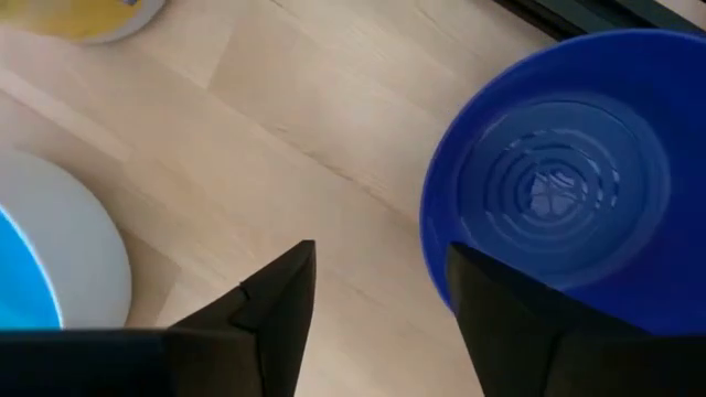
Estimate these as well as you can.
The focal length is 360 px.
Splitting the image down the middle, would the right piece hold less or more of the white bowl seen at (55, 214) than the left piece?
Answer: less
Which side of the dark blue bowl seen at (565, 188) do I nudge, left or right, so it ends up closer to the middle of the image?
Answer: right
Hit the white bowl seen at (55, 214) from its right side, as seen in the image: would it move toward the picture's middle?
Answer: no
